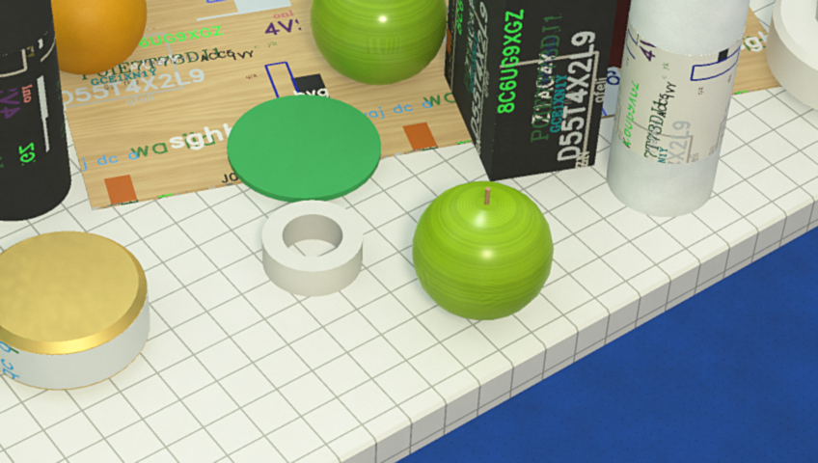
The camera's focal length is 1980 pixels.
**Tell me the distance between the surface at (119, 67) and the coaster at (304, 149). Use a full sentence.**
The coaster at (304, 149) lies at a distance from the surface at (119, 67) of about 13.2 cm.

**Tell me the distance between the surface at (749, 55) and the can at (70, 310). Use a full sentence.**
The can at (70, 310) lies at a distance from the surface at (749, 55) of about 45.1 cm.

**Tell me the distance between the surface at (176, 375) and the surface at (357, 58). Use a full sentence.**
The surface at (357, 58) lies at a distance from the surface at (176, 375) of about 22.7 cm.

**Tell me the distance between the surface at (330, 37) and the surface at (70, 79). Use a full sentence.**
The surface at (70, 79) lies at a distance from the surface at (330, 37) of about 15.7 cm.

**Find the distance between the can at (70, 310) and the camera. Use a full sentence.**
The distance between the lens and the can at (70, 310) is 97.6 cm.

